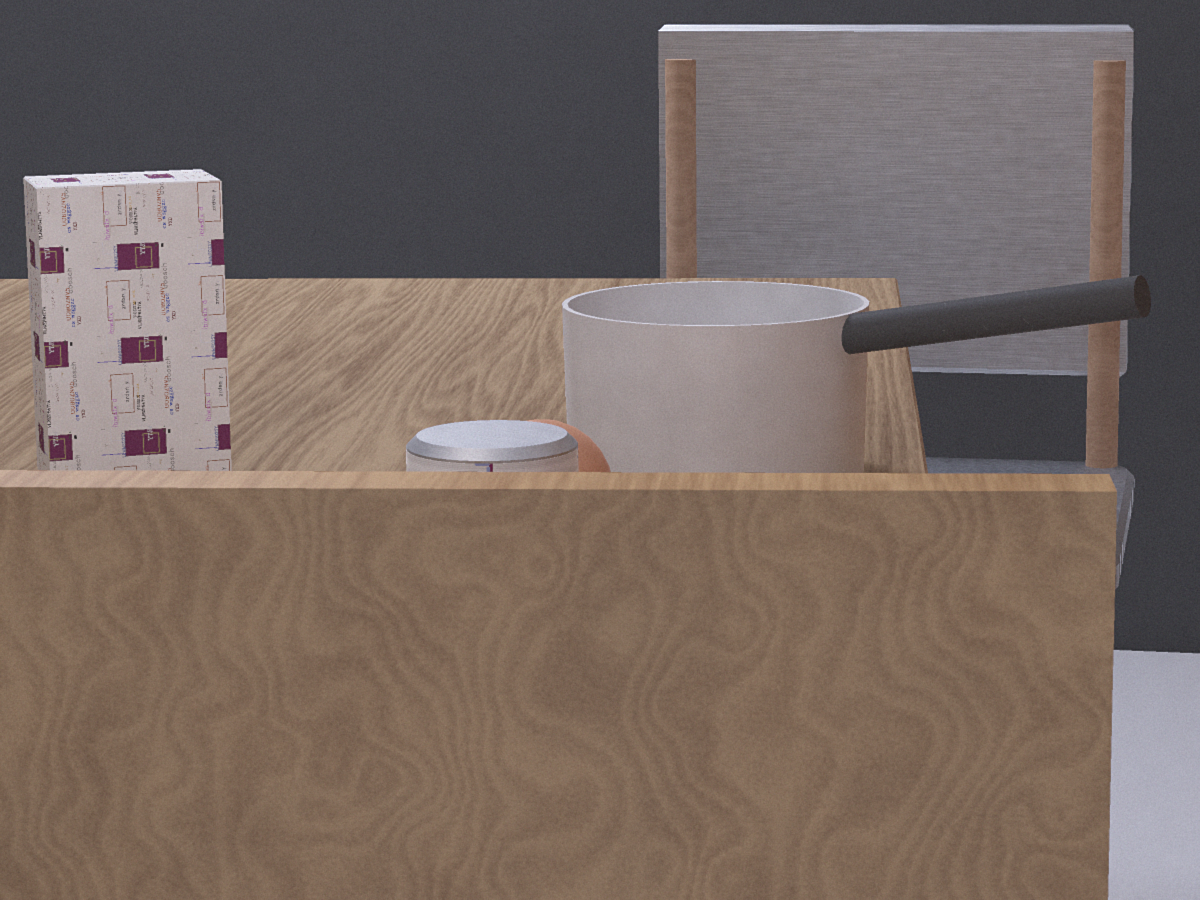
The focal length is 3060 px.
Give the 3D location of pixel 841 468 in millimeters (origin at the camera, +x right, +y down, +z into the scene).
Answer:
(131, 10, 1661)

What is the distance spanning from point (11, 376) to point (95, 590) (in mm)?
1353

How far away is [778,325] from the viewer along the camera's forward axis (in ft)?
5.299

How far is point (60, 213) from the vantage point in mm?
1620

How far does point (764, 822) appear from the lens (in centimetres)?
72.5

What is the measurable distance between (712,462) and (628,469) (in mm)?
48

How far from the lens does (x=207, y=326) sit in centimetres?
165.4

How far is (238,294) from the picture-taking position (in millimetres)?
2416

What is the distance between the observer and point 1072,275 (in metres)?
2.707

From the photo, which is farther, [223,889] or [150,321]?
[150,321]

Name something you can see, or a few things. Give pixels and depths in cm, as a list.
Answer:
- pot [770, 369]: 161.8 cm

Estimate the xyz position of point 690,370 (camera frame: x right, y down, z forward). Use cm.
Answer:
(4.8, -4.2, 161.6)

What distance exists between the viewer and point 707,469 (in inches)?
64.05

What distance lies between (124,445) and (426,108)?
232.3 cm

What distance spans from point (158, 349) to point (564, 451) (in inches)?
21.31

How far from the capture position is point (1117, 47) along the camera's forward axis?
8.731 ft

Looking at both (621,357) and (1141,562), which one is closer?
(621,357)

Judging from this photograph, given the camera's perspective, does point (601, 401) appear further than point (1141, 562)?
No
